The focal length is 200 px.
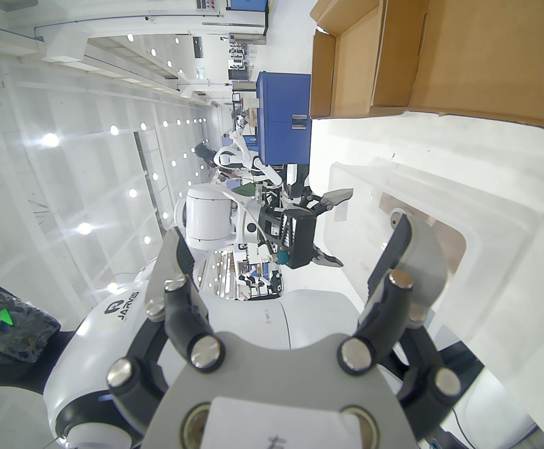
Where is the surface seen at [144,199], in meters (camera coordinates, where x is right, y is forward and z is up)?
(-3.582, 5.308, 0.361)

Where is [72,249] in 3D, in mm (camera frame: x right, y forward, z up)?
(-3610, 3278, -648)

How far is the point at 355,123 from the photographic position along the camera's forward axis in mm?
490

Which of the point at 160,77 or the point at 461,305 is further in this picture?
the point at 160,77

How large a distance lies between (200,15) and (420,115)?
18.549ft

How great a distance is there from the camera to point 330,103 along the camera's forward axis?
60.5cm

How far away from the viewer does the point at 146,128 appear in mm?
5556

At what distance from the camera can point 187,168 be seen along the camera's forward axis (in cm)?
738.9

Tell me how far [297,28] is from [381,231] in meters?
3.715

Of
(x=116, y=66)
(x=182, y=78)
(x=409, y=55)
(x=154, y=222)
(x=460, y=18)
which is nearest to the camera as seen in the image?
(x=460, y=18)

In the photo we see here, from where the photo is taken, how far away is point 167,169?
645.9 cm

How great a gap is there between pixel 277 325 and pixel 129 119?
20.930 feet

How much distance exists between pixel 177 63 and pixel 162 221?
5.107 m

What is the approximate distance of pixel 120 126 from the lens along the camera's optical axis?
456.9 cm

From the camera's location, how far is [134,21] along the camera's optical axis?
11.271 feet

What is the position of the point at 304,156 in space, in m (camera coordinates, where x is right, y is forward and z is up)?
(0.201, 1.541, 0.429)

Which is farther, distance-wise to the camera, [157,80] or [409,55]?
[157,80]

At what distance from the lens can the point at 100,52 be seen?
12.489 feet

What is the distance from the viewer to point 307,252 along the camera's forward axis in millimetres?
246

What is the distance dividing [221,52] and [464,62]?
809.5 cm

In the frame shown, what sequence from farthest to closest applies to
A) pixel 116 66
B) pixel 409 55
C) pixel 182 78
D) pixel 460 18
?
pixel 182 78 > pixel 116 66 > pixel 409 55 > pixel 460 18

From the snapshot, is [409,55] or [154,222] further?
[154,222]

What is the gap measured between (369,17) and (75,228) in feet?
16.018
